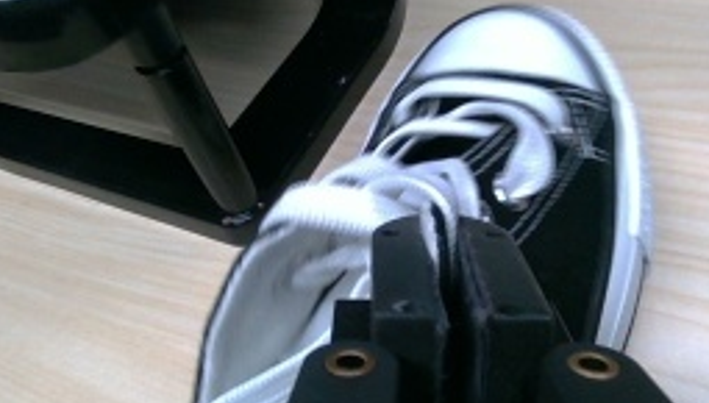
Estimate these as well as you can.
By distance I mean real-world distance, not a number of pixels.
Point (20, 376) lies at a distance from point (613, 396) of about 8.2 in.
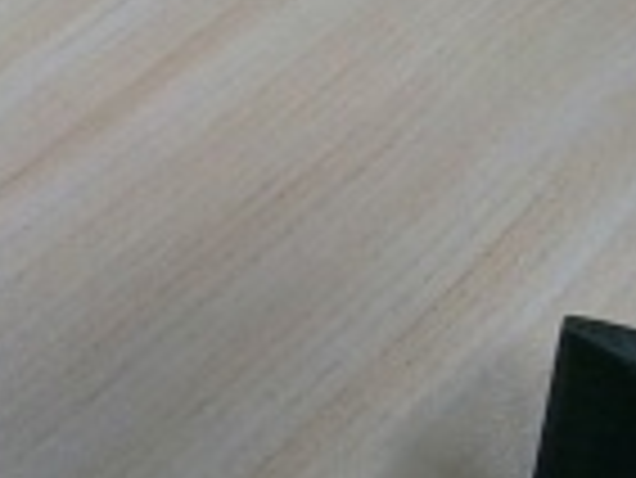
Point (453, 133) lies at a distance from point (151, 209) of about 1.7 in.
